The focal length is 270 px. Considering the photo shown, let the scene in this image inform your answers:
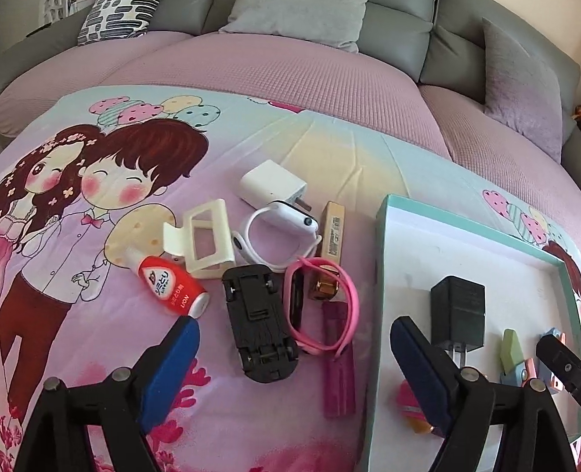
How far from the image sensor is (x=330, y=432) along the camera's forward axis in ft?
0.44

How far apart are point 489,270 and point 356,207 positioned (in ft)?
0.52

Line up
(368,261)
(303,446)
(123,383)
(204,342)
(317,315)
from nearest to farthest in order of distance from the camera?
1. (123,383)
2. (303,446)
3. (204,342)
4. (317,315)
5. (368,261)

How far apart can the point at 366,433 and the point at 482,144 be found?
56.8cm

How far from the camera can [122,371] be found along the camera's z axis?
0.07 metres

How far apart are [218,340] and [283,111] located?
296 millimetres

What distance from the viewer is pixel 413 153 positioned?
328 millimetres

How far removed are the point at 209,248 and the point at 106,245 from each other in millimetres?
99

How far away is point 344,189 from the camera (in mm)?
258

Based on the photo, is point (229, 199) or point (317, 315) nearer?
point (317, 315)

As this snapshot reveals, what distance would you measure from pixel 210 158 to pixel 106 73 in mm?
534

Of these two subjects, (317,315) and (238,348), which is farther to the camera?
(317,315)

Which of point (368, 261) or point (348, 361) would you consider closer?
point (348, 361)

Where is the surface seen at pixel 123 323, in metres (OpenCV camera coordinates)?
(-0.116, 0.059, 0.153)

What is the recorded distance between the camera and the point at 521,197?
386 mm

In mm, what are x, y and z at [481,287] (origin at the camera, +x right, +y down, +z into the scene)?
(152, 39, 172)

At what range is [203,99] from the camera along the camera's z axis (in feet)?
1.08

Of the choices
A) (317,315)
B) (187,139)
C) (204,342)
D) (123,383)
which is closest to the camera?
(123,383)

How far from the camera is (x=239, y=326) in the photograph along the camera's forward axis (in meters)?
0.15

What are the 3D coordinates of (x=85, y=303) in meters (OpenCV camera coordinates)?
(-0.153, 0.048, 0.153)

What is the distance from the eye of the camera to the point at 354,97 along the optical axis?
421 mm

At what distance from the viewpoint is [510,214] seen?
0.29m

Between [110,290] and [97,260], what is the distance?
3.3 cm
